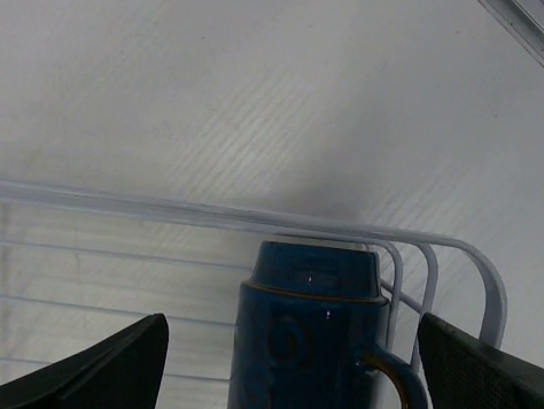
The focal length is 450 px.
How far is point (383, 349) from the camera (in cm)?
16.9
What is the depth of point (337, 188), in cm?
23.2
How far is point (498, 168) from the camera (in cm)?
23.1
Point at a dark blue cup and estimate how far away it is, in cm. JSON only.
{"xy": [313, 307], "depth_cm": 16.4}
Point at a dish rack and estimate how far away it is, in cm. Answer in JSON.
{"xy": [40, 269], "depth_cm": 23.8}
